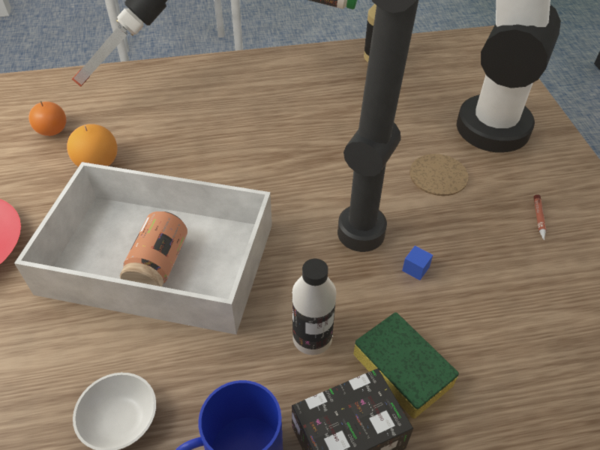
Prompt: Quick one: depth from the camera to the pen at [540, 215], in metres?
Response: Approximately 0.926 metres.

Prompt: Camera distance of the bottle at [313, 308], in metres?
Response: 0.694 metres, roughly.

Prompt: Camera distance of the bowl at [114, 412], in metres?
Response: 0.721 metres or so.

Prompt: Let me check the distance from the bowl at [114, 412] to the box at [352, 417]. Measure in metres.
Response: I get 0.294 metres.

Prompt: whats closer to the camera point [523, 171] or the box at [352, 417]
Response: The box at [352, 417], I think.

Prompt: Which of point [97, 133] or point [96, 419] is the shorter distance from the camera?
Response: Point [96, 419] is in front.

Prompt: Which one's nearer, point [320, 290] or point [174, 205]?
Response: Pretty sure it's point [320, 290].

